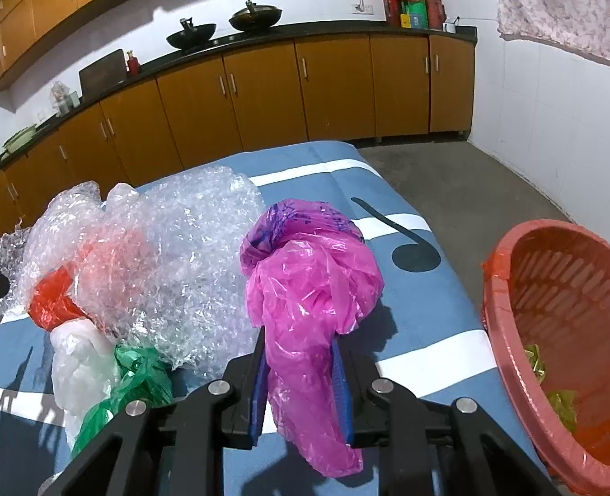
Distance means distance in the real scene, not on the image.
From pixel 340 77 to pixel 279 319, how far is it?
61.08 inches

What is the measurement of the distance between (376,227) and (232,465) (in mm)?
200

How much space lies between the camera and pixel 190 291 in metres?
0.151

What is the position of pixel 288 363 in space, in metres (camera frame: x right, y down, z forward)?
(-0.006, 0.040, 0.091)

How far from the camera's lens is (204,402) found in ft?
0.210

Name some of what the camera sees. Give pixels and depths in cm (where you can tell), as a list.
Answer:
- red basket [573,341]
- green bag [130,386]: 10.6 cm
- pink plastic bag [311,278]: 10.9 cm
- white bag [76,368]: 10.2 cm

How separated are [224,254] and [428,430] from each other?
0.496 ft

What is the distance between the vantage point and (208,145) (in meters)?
1.436

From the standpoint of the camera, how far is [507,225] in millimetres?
947

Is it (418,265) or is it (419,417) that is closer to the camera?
(419,417)

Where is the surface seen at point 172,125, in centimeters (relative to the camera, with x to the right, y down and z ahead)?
(-72.3, -68.6, 131.2)

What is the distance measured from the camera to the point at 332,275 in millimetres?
109

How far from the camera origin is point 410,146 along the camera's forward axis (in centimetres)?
159.5

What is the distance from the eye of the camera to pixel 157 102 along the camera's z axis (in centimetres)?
120.9

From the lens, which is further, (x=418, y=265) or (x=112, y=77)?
(x=112, y=77)

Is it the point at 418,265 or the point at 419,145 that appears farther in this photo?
the point at 419,145

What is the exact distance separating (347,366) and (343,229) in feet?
0.251

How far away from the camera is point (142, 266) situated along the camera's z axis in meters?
0.143
